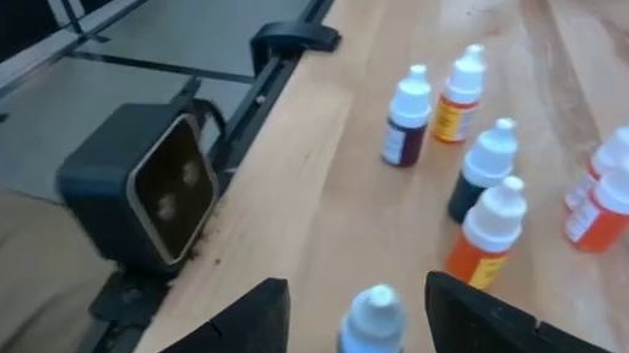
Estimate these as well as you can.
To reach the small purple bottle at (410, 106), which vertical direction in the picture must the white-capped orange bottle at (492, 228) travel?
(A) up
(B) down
A
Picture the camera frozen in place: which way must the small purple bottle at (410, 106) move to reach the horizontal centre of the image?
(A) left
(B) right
A
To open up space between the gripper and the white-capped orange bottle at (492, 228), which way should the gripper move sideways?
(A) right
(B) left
B
